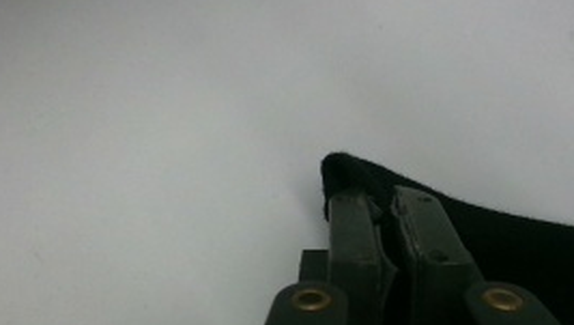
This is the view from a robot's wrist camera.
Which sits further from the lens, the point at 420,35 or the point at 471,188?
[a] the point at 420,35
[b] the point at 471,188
a
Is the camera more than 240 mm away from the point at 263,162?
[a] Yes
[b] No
b
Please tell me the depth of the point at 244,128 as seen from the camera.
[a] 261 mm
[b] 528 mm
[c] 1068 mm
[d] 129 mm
d
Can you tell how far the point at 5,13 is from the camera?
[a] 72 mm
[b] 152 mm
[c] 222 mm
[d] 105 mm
b
